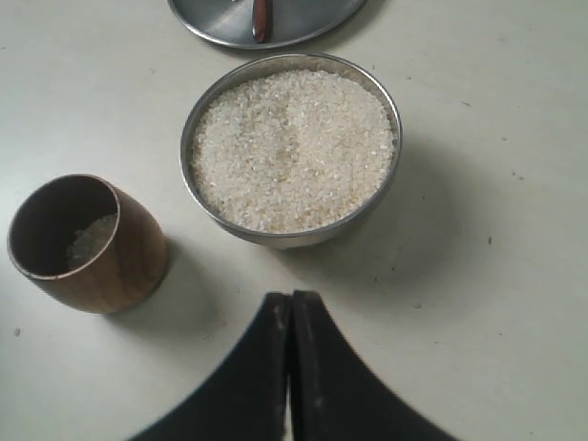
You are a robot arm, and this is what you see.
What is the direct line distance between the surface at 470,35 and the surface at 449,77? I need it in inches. ~1.9 in
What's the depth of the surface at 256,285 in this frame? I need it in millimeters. ~317 mm
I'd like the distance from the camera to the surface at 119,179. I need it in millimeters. ~369 mm
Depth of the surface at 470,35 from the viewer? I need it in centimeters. ~38.6 cm
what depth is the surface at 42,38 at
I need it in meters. ~0.453 m
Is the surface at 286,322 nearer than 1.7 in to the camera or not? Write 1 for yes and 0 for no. 0
